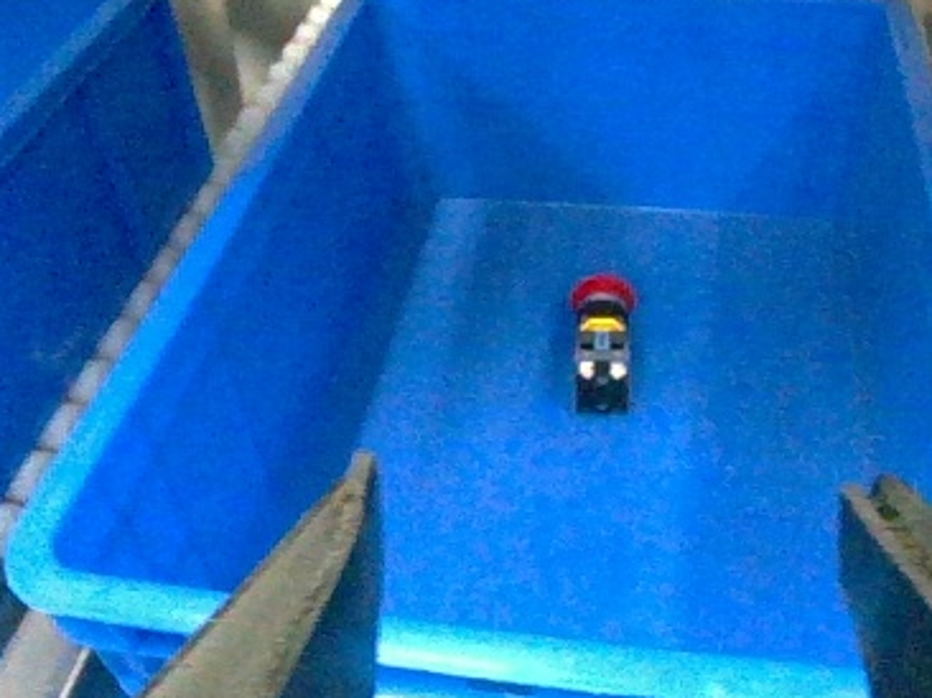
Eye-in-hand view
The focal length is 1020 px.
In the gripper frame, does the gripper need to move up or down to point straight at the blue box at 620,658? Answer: down
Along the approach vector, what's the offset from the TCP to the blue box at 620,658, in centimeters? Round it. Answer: about 11cm
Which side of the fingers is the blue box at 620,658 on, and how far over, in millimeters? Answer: right by 17mm
